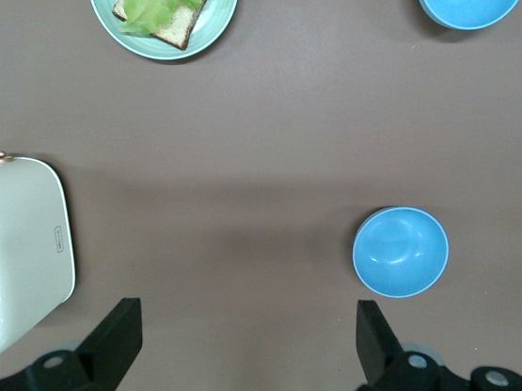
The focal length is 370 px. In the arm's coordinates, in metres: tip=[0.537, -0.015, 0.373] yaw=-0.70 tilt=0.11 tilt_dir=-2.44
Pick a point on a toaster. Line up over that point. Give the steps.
Toaster: at (21, 242)
Where the gripper would land: (271, 162)
Gap right in the picture ≈ -0.303 m
Gap up in the picture ≈ -0.071 m
Picture right, in the arm's axes = (cos(yaw), sin(yaw)) = (cos(-0.70), sin(-0.70)) = (0.765, -0.644)
Picture up, in the arm's axes = (-sin(yaw), cos(yaw)) = (0.644, 0.765)
Move = gap right × picture right + gap up × picture up = -0.303 × (0.765, -0.644) + (-0.071) × (0.644, 0.765) = (-0.278, 0.141) m
Target = tip + move = (0.537, -0.015) + (-0.278, 0.141) = (0.259, 0.126) m
Length of the move = √((-0.278)² + 0.141²) = 0.312 m
Lined up to begin with (within 0.02 m)? 0.312 ≥ 0.02, so no
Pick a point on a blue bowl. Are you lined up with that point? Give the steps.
Blue bowl: at (401, 243)
Where the gripper would land: (271, 162)
Gap right in the picture ≈ 0.193 m
Gap up in the picture ≈ -0.129 m
Picture right, in the arm's axes = (cos(yaw), sin(yaw)) = (cos(-0.70), sin(-0.70)) = (0.765, -0.644)
Picture up, in the arm's axes = (-sin(yaw), cos(yaw)) = (0.644, 0.765)
Move = gap right × picture right + gap up × picture up = 0.193 × (0.765, -0.644) + (-0.129) × (0.644, 0.765) = (0.065, -0.223) m
Target = tip + move = (0.537, -0.015) + (0.065, -0.223) = (0.602, -0.238) m
Length of the move = √(0.065² + (-0.223)²) = 0.232 m
Lined up (within 0.02 m)? 0.232 ≥ 0.02, so no
